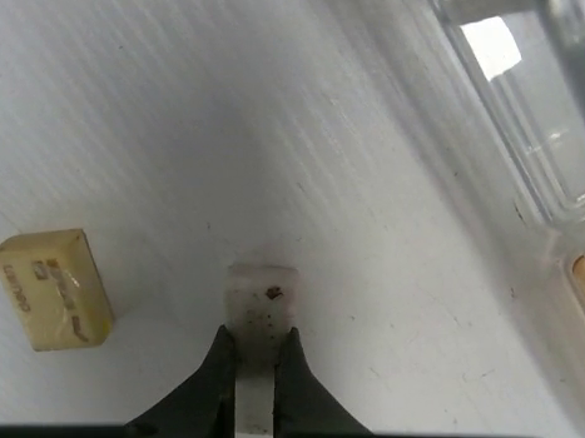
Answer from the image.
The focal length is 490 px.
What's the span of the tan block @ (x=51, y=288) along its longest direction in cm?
3.4
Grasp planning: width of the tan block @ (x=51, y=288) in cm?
2.4
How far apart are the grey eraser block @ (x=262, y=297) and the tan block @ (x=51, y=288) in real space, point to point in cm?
5.7
